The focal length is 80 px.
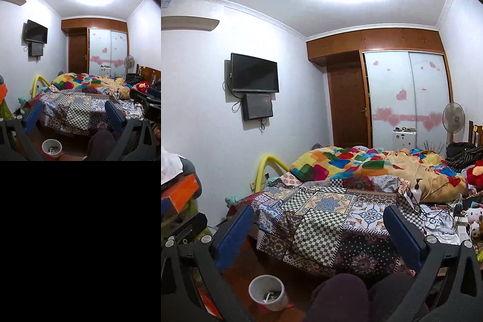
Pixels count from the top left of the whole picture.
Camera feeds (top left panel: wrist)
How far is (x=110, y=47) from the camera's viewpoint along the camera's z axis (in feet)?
7.540

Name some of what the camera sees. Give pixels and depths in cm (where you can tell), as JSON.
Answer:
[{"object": "patchwork bedspread", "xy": [77, 105], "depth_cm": 67.7}, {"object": "small white trash bin", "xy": [52, 147]}]

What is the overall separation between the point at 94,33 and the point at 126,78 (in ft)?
5.871

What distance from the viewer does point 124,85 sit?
115.5 cm

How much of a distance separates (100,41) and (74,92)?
84.22 inches

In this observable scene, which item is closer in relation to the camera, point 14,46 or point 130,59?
point 14,46

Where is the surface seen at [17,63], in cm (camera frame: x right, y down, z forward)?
(-102.5, -27.8, 91.2)

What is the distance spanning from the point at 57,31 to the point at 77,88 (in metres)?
2.182

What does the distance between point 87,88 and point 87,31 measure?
216.3 cm

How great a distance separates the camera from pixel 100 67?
2.226 metres

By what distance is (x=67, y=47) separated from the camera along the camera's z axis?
307.4cm

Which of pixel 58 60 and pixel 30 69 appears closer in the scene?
pixel 30 69

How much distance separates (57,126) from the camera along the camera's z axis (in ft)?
1.807

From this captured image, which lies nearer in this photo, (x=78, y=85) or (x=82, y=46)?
(x=78, y=85)

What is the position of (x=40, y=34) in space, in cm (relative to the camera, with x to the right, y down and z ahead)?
(-83.0, -97.5, 122.0)

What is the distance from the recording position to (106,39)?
2.228m

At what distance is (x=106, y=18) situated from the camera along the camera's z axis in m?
1.945

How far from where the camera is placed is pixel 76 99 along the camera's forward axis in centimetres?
77.4
